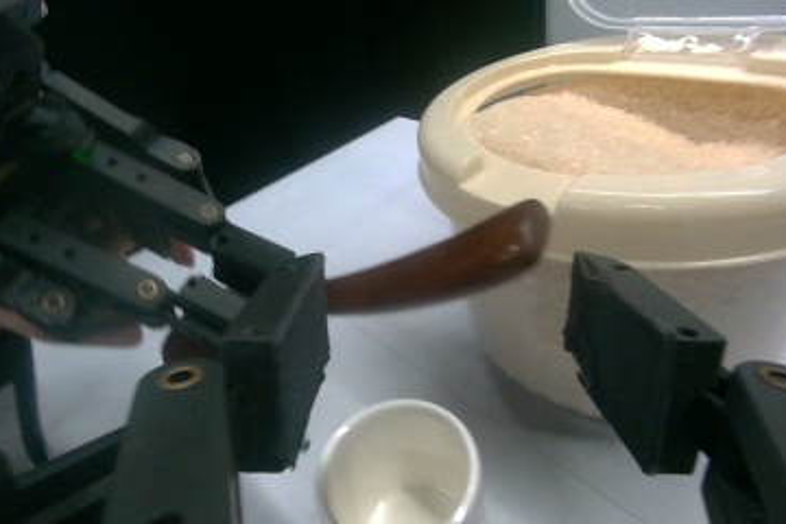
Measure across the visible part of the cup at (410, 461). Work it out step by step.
True size ≈ 6.2 cm
Edge pixels: (322, 461), (479, 461)
Apparent size = 479 - 322 = 157 px
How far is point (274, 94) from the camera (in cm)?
122.0
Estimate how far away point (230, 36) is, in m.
1.092
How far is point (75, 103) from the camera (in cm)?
15.0
